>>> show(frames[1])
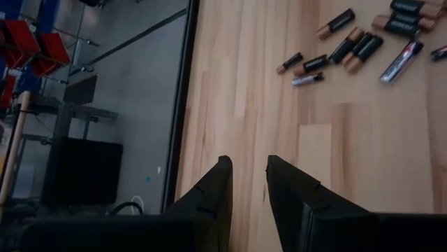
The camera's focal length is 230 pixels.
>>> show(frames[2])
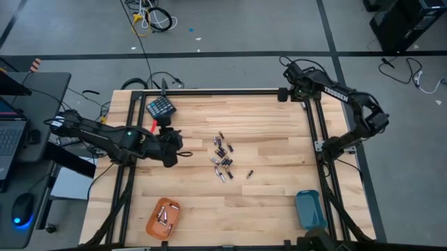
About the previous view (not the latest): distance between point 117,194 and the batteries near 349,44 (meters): 2.47
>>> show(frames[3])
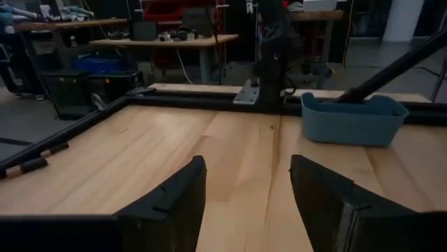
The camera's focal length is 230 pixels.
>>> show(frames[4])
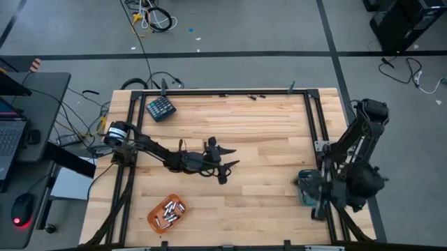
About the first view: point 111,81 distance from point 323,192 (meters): 3.24
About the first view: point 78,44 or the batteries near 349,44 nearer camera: batteries near 349,44
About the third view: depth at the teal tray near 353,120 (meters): 0.35
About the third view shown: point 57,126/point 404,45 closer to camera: point 57,126
